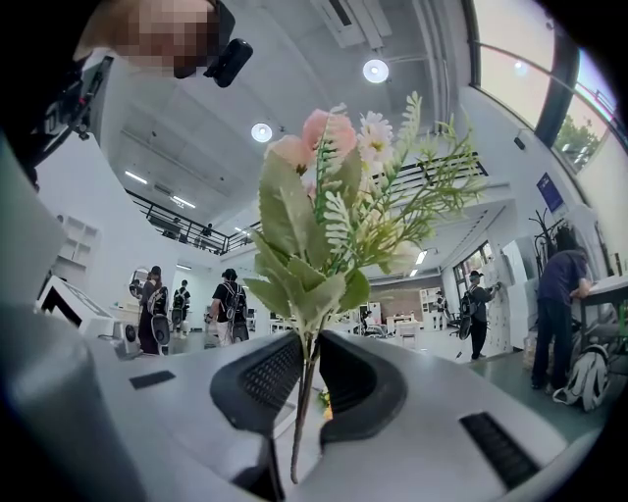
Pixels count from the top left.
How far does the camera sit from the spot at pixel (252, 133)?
Roughly 274 cm.
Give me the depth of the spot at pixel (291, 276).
Roughly 10 cm.
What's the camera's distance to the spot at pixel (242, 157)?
Roughly 414 cm.
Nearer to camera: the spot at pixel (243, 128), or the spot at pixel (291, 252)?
The spot at pixel (291, 252).
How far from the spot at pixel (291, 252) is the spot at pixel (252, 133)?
Roughly 412 cm.
